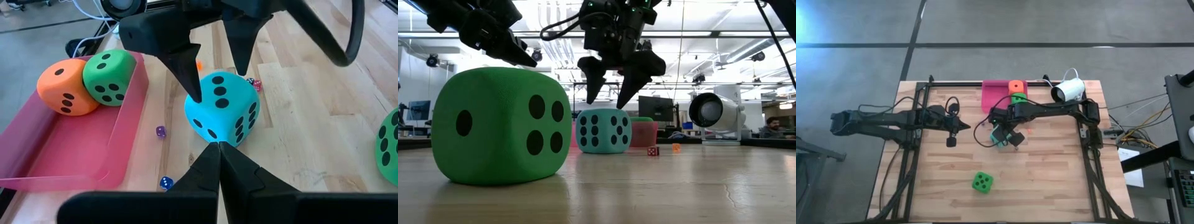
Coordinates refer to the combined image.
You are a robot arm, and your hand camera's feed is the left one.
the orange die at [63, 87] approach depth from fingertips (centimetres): 23.3
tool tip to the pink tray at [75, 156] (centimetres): 31.7
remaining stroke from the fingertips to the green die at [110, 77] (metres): 0.242
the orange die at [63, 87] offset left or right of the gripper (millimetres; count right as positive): -243
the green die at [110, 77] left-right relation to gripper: left
